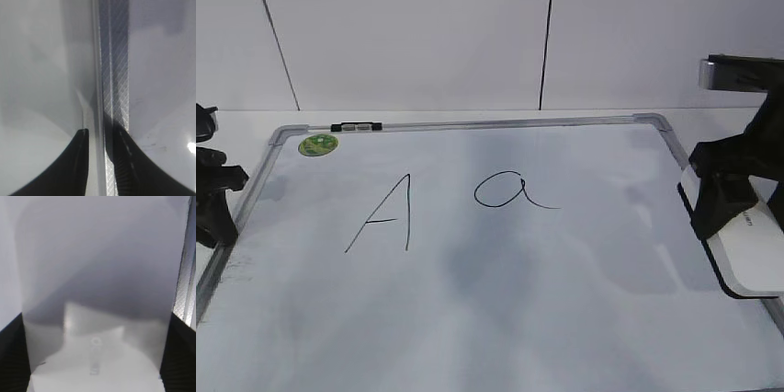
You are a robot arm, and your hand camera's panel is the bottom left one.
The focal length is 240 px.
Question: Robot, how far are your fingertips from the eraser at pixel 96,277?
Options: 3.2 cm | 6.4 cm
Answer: 3.2 cm

